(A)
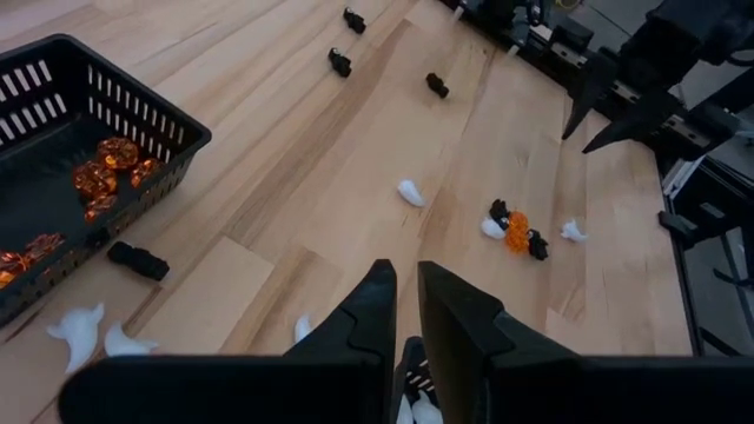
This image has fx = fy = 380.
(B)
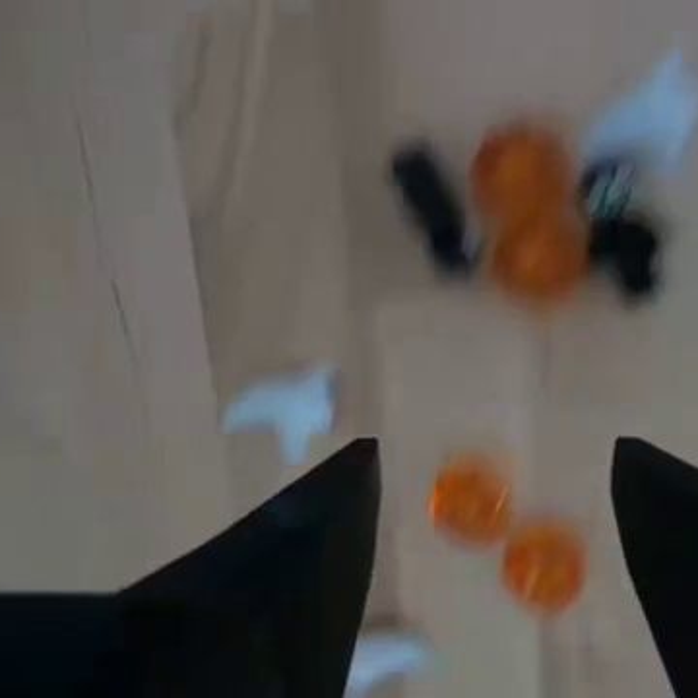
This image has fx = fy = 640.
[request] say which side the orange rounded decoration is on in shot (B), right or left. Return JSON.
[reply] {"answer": "right"}
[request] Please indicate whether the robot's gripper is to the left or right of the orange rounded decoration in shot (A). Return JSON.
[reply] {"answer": "right"}
